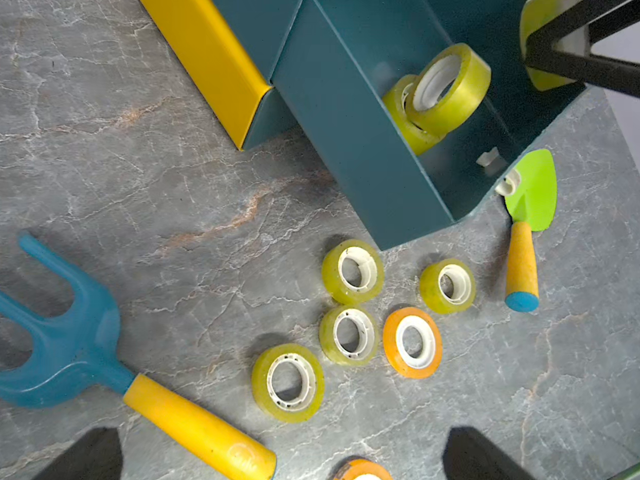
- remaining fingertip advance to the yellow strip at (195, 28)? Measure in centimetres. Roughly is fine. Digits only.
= 22
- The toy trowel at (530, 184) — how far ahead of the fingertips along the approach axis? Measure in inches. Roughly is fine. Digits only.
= 13
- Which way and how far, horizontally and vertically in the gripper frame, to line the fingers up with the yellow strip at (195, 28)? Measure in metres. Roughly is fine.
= 0.06 to the left; 0.11 up
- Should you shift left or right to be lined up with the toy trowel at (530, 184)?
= right
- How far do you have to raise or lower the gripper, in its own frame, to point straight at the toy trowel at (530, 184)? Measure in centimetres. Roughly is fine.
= 3 down
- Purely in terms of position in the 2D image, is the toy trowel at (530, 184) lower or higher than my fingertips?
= higher
